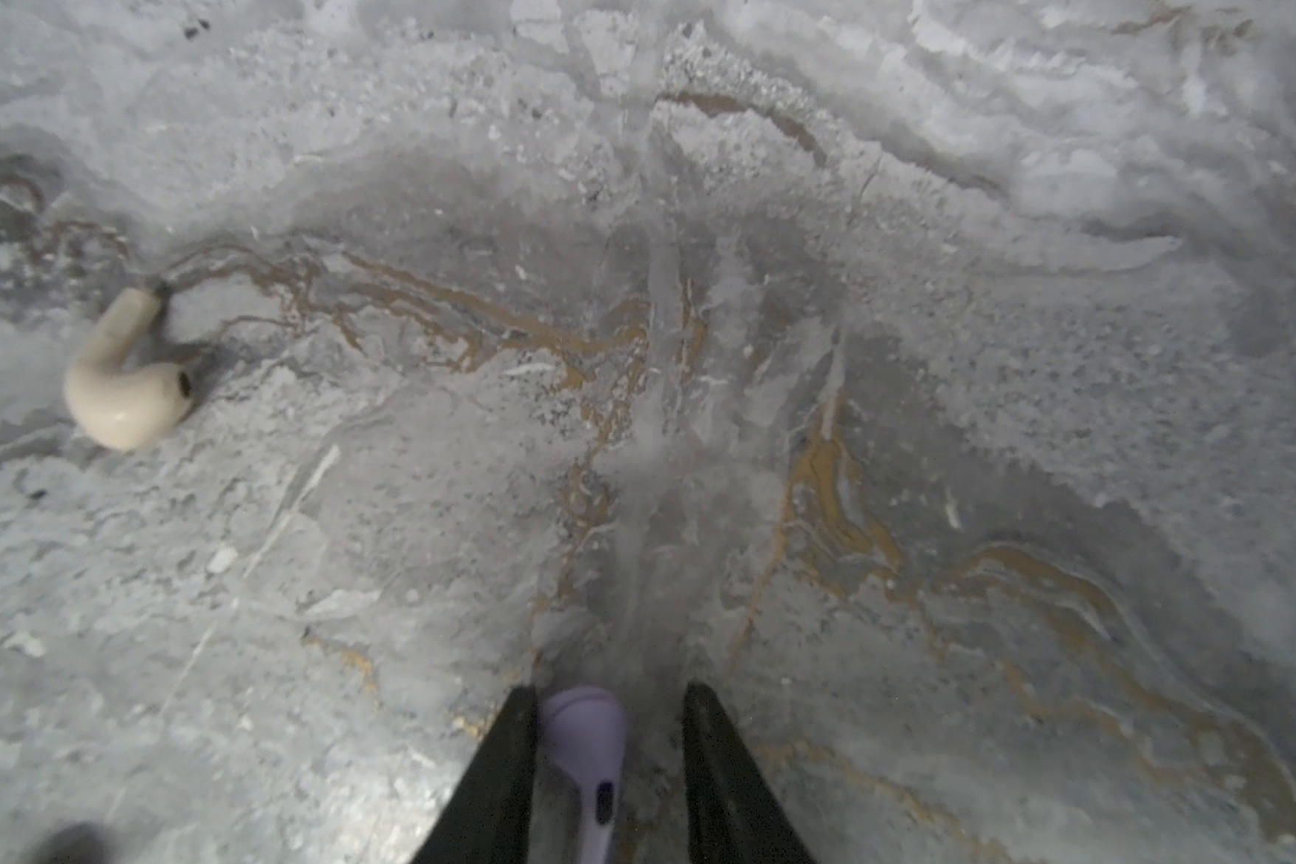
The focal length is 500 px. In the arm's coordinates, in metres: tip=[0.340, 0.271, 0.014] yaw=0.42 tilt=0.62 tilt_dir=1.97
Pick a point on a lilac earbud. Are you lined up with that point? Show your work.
Lilac earbud: pixel (582, 715)
Where the gripper would land if it went straight down: (620, 716)
Gap right in the image: about -0.008 m
Gap up in the image: about 0.000 m
Image right, in the arm's axes = (cos(yaw), sin(yaw)) = (cos(0.42), sin(0.42)) = (0.913, 0.408)
Image up, in the arm's axes = (-sin(yaw), cos(yaw)) = (-0.408, 0.913)
Move = gap right * image right + gap up * image up = -0.008 * (0.913, 0.408) + 0.000 * (-0.408, 0.913) = (-0.007, -0.003) m
Target = tip + move = (0.340, 0.271) + (-0.007, -0.003) = (0.333, 0.268) m
Length of the move = sqrt((-0.007)^2 + (-0.003)^2) = 0.008 m
Lined up (within 0.02 m)? 0.008 < 0.02, so yes
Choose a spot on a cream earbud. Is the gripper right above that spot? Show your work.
Cream earbud: pixel (127, 406)
Where the gripper would land if it went straight down: (620, 716)
Gap right in the image: about -0.093 m
Gap up in the image: about 0.054 m
Image right, in the arm's axes = (cos(yaw), sin(yaw)) = (cos(0.42), sin(0.42)) = (0.913, 0.408)
Image up, in the arm's axes = (-sin(yaw), cos(yaw)) = (-0.408, 0.913)
Move = gap right * image right + gap up * image up = -0.093 * (0.913, 0.408) + 0.054 * (-0.408, 0.913) = (-0.107, 0.011) m
Target = tip + move = (0.340, 0.271) + (-0.107, 0.011) = (0.233, 0.282) m
Length of the move = sqrt((-0.107)^2 + 0.011^2) = 0.108 m
Lined up (within 0.02 m)? 0.108 >= 0.02, so no
